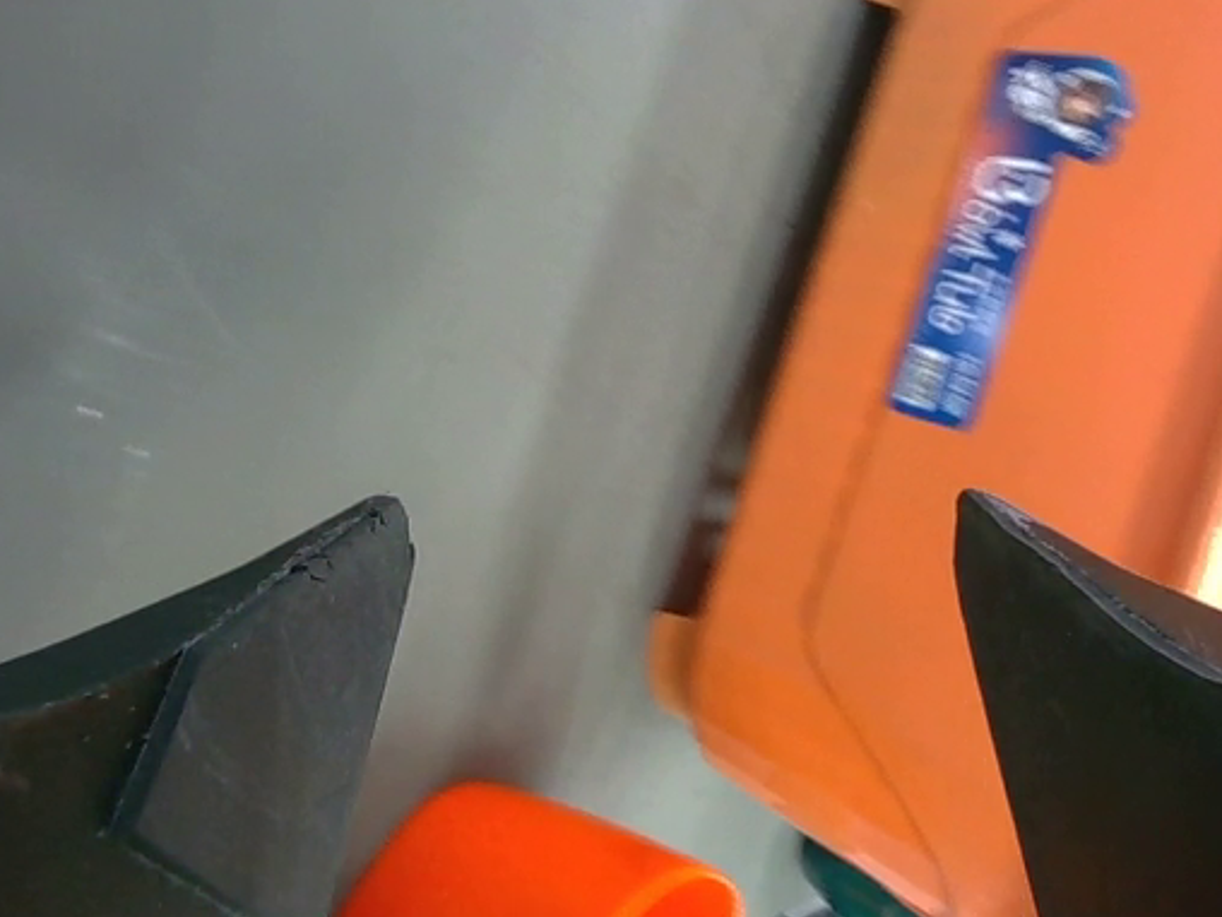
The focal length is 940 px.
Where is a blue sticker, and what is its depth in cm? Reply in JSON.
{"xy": [1057, 109], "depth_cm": 28.4}
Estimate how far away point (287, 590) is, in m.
0.104
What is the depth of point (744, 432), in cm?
36.0
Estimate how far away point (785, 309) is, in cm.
36.2
